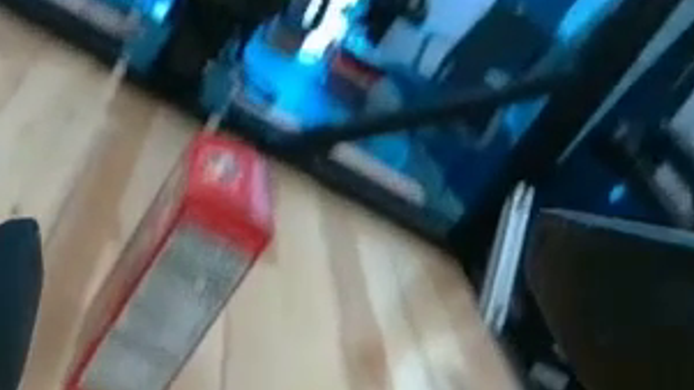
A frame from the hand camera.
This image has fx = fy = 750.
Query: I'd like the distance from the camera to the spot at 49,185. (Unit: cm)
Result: 49.1 cm.
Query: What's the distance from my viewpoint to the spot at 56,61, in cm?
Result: 67.7 cm.
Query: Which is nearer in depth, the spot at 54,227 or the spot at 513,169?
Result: The spot at 54,227.
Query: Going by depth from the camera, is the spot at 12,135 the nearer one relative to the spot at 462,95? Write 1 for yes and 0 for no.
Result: 1
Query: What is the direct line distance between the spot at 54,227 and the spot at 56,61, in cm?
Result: 28.3 cm.
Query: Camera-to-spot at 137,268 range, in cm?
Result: 33.4 cm.
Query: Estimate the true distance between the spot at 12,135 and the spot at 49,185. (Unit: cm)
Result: 5.9 cm.
